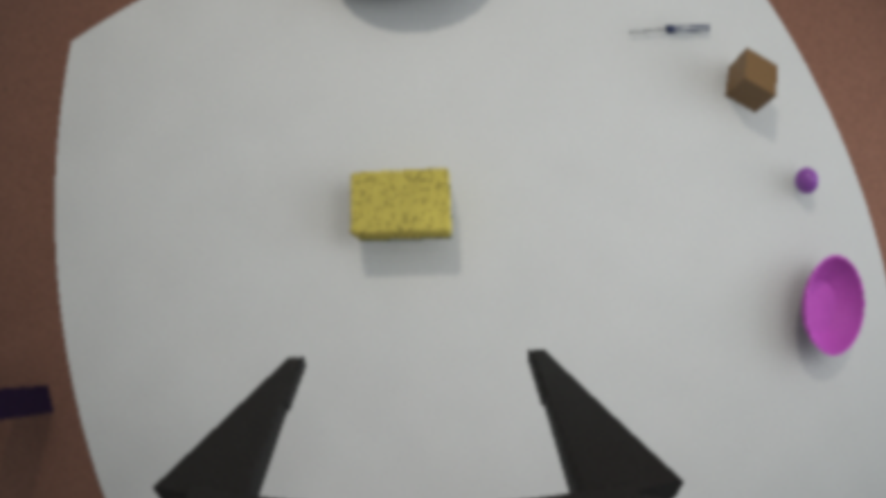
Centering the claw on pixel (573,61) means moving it 0.163 metres right and 0.112 metres up.
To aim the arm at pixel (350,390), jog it 0.071 metres left and 0.184 metres down.
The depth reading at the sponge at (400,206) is 0.379 metres.
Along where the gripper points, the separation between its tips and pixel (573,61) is 0.347 metres.
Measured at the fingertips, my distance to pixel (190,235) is 0.382 metres.
